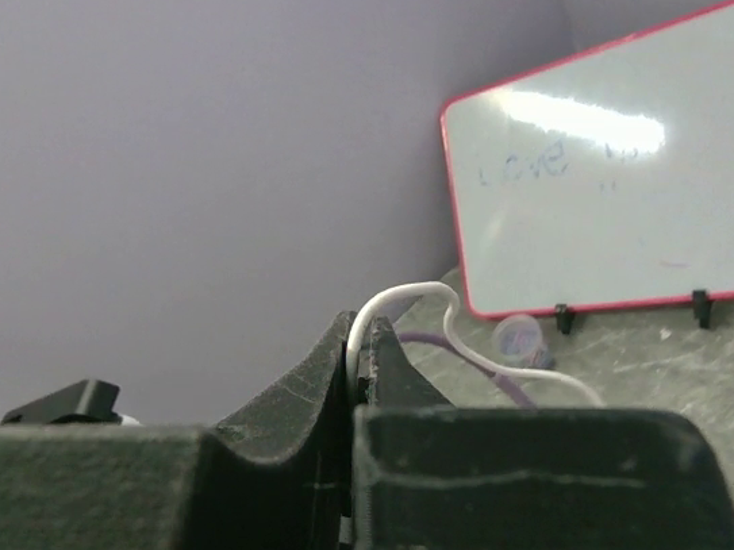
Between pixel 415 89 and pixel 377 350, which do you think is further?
pixel 415 89

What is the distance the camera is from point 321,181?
761 millimetres

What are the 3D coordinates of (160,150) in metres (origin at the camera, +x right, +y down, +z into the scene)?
(-0.230, -0.138, 0.655)

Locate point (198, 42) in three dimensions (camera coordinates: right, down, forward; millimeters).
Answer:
(-182, -250, 628)

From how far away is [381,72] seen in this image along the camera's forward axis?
2.420 ft

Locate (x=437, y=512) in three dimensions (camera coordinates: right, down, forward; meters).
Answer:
(0.004, 0.012, 0.031)

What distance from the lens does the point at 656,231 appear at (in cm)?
62.9

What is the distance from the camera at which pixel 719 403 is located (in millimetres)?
566

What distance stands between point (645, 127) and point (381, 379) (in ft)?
2.09

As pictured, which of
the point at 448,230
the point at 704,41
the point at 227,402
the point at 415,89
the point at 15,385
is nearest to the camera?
the point at 704,41

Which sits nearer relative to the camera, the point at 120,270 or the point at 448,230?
the point at 120,270

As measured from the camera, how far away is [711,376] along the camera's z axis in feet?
1.92

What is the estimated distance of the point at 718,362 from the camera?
59.0 centimetres

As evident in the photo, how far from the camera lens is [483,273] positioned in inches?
30.29

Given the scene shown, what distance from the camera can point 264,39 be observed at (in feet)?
2.16

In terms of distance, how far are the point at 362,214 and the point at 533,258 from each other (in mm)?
238

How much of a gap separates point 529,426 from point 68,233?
70.0cm

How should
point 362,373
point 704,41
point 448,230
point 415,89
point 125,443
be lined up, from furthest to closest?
point 448,230
point 415,89
point 704,41
point 362,373
point 125,443

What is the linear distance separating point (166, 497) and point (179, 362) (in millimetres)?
781

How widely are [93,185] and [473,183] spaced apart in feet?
1.50

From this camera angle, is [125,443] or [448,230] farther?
[448,230]

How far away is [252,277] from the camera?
2.524ft

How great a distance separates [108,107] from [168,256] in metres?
0.18
